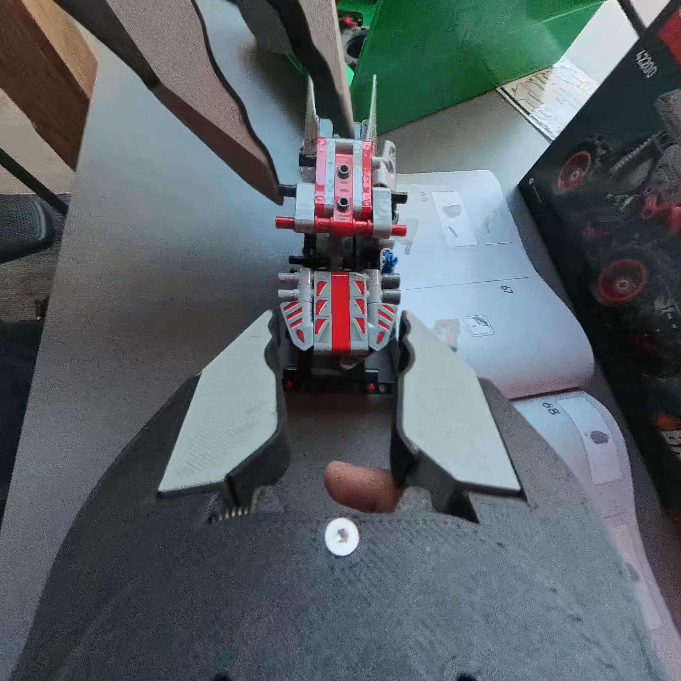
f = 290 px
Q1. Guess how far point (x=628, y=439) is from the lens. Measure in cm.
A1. The depth is 19.4 cm.

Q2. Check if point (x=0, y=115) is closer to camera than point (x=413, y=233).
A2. No

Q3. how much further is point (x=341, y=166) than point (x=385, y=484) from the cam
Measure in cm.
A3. 2.7 cm behind.

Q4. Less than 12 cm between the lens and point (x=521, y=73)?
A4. No

